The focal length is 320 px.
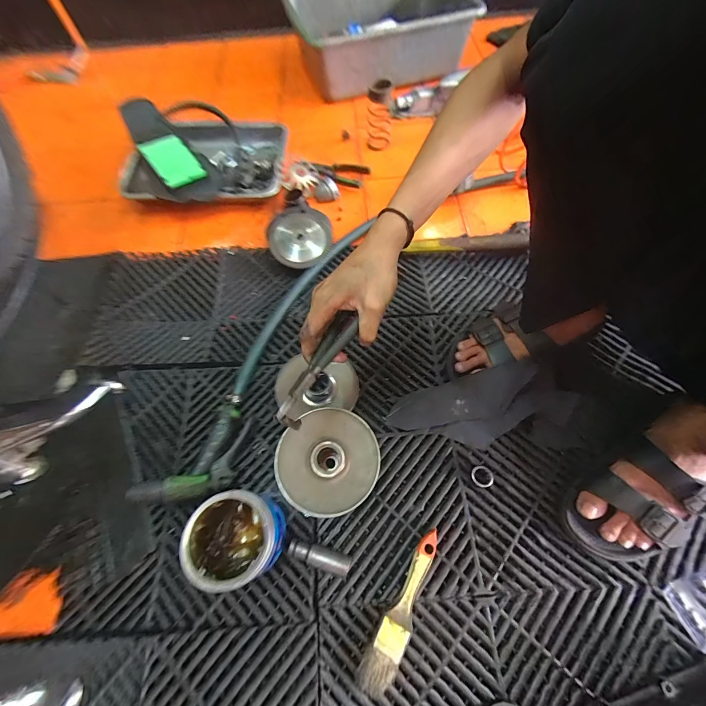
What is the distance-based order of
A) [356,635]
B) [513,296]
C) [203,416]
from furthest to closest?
[513,296] > [203,416] > [356,635]

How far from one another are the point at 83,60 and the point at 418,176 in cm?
132.1

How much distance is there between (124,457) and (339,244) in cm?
50.4

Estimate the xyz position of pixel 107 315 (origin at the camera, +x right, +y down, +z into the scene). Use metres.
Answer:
(-0.444, -0.068, 0.584)

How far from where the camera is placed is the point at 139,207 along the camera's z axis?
709 millimetres

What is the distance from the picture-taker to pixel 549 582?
1.315 ft

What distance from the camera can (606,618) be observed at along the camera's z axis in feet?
1.26

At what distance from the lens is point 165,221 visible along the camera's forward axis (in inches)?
27.23

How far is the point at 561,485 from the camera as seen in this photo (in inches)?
17.45

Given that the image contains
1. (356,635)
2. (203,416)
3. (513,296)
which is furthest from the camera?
(513,296)

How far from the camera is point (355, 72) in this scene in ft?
2.63

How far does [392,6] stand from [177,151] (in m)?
0.75

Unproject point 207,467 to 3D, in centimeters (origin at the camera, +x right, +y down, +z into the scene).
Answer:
(-20.0, 15.8, 44.6)

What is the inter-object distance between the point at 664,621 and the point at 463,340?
41.1 centimetres

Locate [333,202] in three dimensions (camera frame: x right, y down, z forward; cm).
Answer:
(-4.3, -32.5, 70.0)

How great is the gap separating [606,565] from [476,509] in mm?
164

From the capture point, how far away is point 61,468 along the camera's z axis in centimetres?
46.4

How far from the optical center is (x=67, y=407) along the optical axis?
20.63 inches

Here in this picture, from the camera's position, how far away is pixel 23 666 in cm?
37.6

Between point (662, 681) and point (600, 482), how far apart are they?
196 millimetres

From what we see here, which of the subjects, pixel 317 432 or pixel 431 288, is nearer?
pixel 317 432

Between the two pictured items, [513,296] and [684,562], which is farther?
[513,296]

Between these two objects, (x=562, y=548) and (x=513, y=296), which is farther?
(x=513, y=296)
